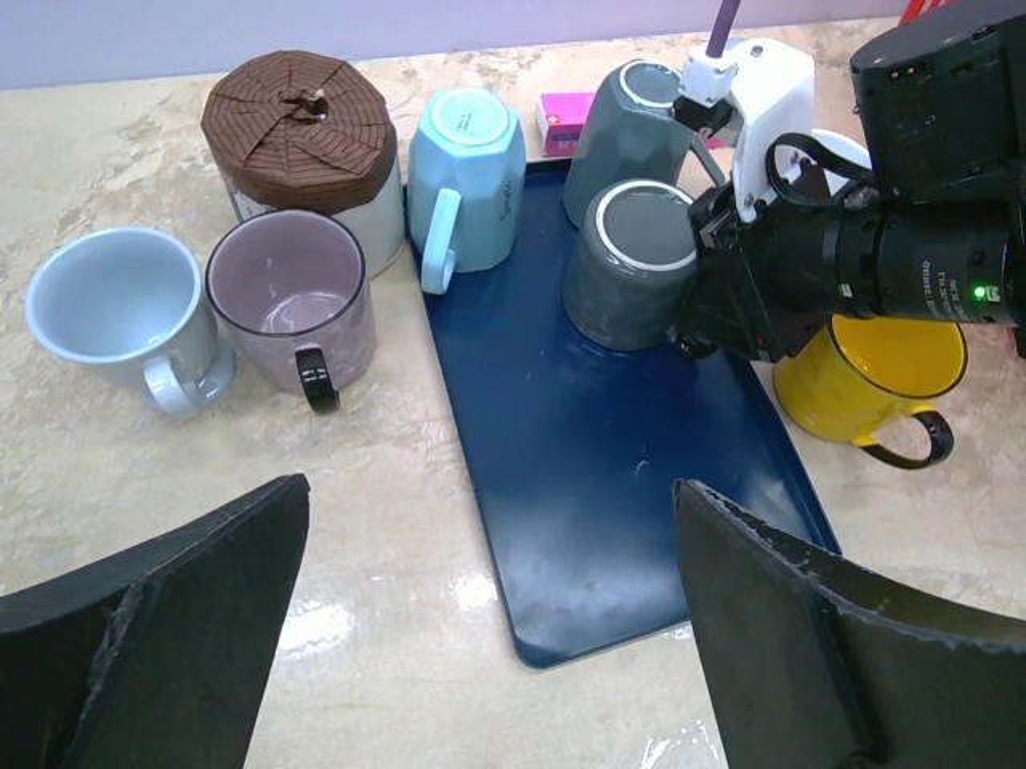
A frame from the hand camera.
**Question:** Trimming a strip off just one side edge, which side, left or right, would you crop to cut out the dark grey mug @ (632, 265) but keep the light blue mug @ (468, 152)?
**Answer:** right

**Question:** If the light blue mug @ (468, 152) were in the middle of the frame, which direction, left or right, would the camera turn to put the dark grey mug @ (632, 265) there instead?
**Answer:** right

